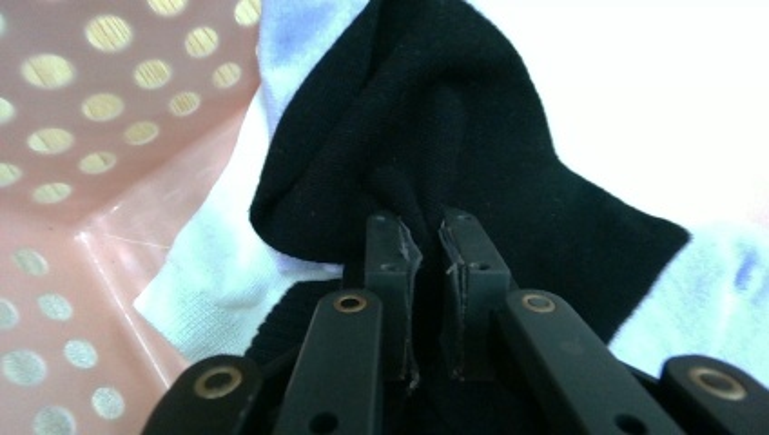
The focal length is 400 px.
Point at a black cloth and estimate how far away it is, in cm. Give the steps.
Pixel: (412, 135)
Opposite edges: (308, 78), (621, 319)
Size in the image = sqrt((621 - 308)^2 + (319 - 78)^2) = 395 px
Real size ≈ 9.5 cm
Distance from the camera = focal length * real size / size in the image = 400 * 9.5 / 395 = 9.6 cm
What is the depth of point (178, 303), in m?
0.119
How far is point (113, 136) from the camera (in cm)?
11.0
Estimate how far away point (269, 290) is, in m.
0.115
